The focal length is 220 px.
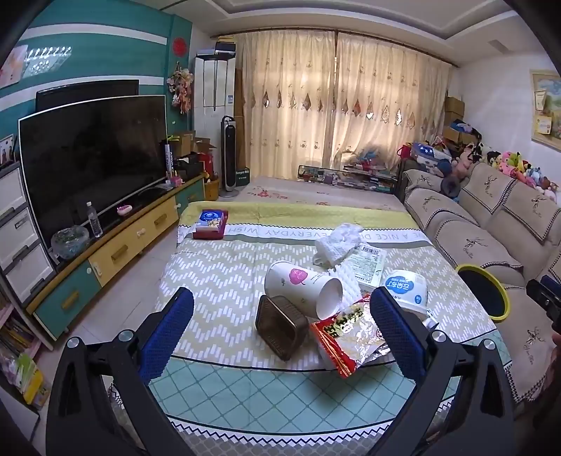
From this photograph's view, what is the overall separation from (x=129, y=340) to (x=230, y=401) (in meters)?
0.20

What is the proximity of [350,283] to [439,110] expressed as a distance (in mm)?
3295

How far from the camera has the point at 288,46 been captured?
212.4 cm

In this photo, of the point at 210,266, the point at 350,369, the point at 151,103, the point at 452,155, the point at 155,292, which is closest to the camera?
the point at 350,369

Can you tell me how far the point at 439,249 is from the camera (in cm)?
127.5

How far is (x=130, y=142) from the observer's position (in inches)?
55.17

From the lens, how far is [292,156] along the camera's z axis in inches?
115.90

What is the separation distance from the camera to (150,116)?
152.5cm

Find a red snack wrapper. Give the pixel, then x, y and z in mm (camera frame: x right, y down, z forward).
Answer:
(345, 339), at (74, 118, 207)

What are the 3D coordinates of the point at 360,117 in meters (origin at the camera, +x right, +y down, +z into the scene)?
(1.121, -1.555, 2.497)

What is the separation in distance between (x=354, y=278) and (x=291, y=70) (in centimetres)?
302.4

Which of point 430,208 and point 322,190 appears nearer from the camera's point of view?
point 430,208

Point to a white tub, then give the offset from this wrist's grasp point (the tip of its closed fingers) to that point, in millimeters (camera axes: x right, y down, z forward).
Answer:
(407, 289), offset (170, 42, 110)

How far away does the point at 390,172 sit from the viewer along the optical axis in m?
2.54

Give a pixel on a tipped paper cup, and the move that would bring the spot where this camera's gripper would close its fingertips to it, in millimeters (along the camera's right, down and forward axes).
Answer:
(303, 286), offset (30, 30, 116)

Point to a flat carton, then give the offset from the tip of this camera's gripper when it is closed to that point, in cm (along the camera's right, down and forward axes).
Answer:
[368, 261], offset (16.7, 2.1, 24.1)

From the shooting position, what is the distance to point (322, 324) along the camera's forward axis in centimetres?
21.6

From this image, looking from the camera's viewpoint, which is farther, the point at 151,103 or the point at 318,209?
the point at 151,103

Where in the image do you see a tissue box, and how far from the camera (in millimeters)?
(210,225), 467 millimeters

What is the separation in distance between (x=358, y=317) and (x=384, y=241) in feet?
1.05

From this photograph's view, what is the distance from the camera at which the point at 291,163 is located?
9.821 feet

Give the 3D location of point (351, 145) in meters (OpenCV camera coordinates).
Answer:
(1.034, -1.217, 2.763)

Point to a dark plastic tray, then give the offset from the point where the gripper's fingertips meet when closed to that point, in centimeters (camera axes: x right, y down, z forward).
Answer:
(281, 326), offset (0.3, 7.6, 10.4)
